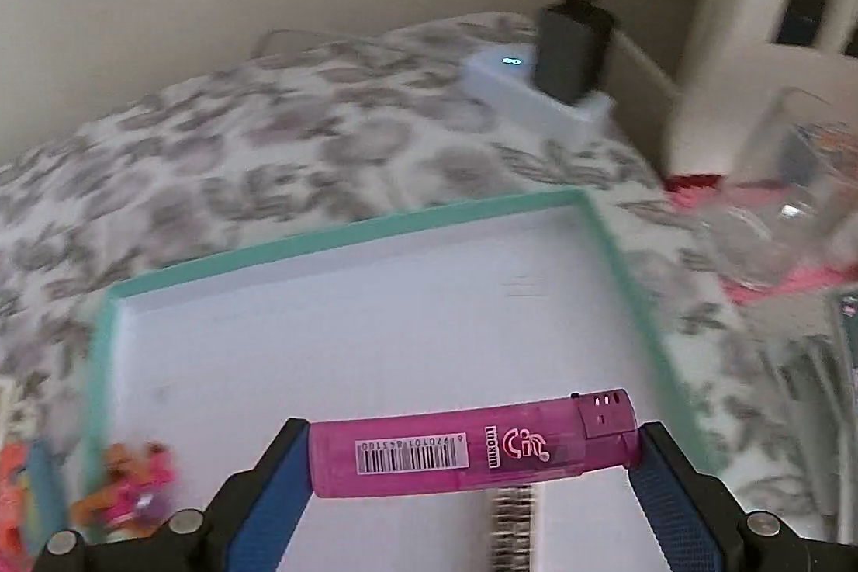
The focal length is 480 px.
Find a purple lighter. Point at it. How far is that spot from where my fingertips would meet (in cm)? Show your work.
Where the fingertips would meet: at (473, 426), depth ≈ 12.9 cm
Purple lighter: at (544, 440), depth ≈ 10.6 cm
Ahead = object depth - fingertip depth = 10.6 - 12.9 = -2.3 cm
Right of the fingertips ≈ 1.6 cm
Down from the fingertips ≈ -0.3 cm
Distance = √(ahead² + right² + down²) = √((-2.3)² + 1.6² + (-0.3)²) = 2.8 cm
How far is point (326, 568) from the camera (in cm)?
18.2
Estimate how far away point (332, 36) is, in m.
0.422
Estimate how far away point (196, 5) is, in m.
0.359
